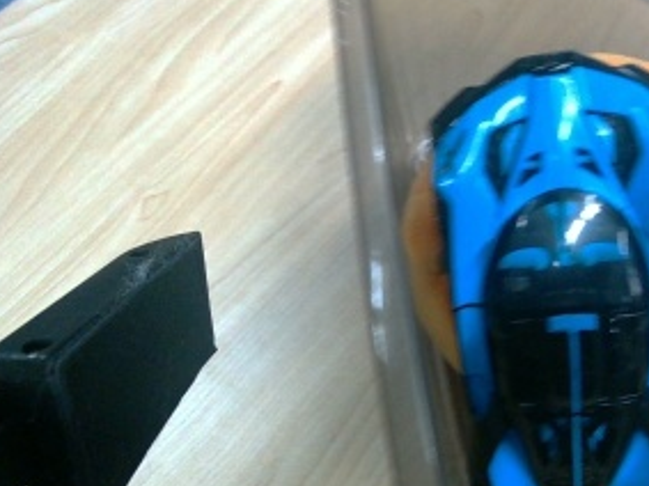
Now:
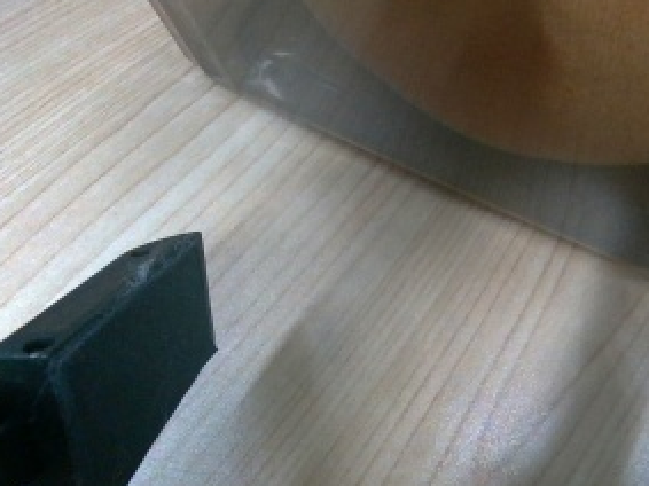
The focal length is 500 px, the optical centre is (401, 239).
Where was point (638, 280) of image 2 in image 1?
out of view
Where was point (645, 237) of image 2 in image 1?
out of view
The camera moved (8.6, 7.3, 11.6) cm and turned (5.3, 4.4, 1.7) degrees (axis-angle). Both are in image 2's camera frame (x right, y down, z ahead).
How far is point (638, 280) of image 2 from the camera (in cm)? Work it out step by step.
Same point in image 1: out of view, so can't triangulate
Depth ~ 12.0 cm
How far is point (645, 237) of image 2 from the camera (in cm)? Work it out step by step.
Same point in image 1: out of view, so can't triangulate
Depth ~ 9.8 cm
